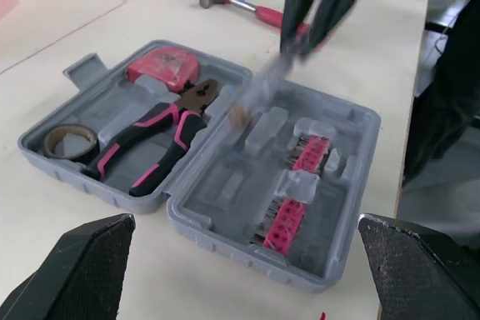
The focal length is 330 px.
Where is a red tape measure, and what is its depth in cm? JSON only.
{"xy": [161, 62], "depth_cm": 31.9}
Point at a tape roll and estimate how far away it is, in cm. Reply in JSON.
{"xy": [69, 141], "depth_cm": 25.3}
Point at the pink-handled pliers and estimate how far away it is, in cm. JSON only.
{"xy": [176, 151], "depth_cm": 25.1}
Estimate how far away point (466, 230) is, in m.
0.365
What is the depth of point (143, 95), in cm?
29.7
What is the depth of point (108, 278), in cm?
8.0
